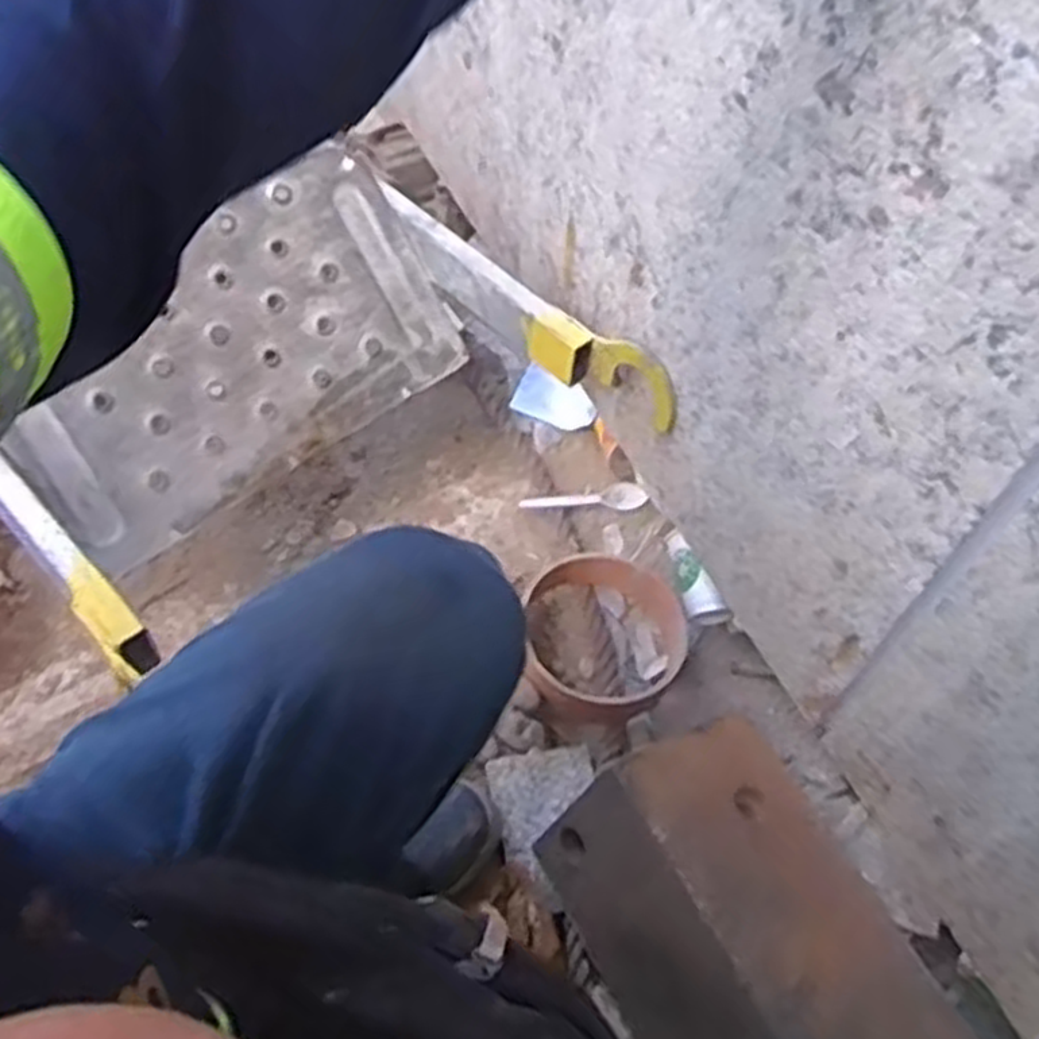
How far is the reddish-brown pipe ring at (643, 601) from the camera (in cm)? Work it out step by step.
Edge pixels: (606, 554), (606, 726)
Actual size across the line of sight ≈ 16.9 cm
Size in pixels = 726 − 554 = 172 px
Focal length ≈ 1000 px
Depth = focal length × actual size ÷ size in pixels = 1000 × 16.9 ÷ 172 = 98.3 cm
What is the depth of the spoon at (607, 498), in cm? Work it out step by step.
Edge pixels: (520, 501), (649, 500)
Actual size across the line of sight ≈ 14.0 cm
Size in pixels = √((649 − 520)² + (501 − 500)²) = 129 px
Depth = focal length × actual size ÷ size in pixels = 1000 × 14.0 ÷ 129 = 108.5 cm
